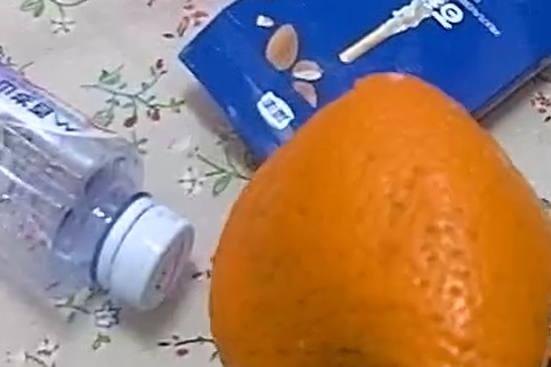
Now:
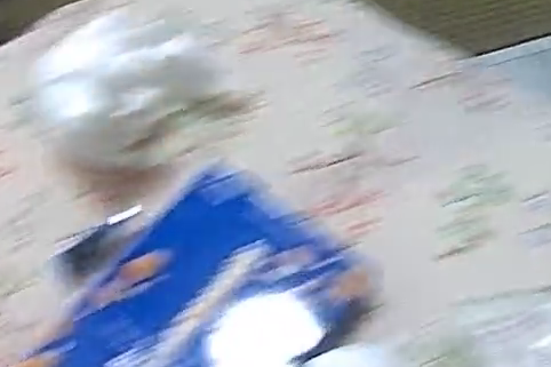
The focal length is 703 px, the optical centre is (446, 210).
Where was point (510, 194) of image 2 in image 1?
out of view
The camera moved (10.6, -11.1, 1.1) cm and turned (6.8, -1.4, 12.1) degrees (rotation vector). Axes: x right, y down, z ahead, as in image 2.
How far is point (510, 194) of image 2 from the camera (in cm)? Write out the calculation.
Same point in image 1: out of view, so can't triangulate
Depth ≈ 33.3 cm
